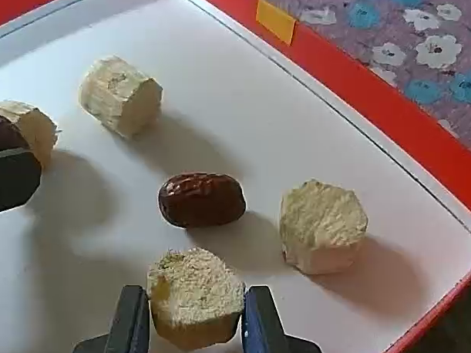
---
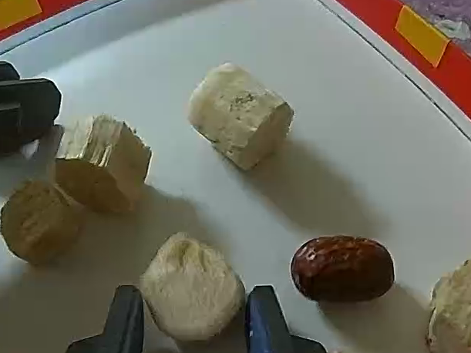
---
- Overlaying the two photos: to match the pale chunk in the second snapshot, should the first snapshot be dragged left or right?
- right
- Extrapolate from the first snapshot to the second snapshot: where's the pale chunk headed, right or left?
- right
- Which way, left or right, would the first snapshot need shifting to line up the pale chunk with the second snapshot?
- right
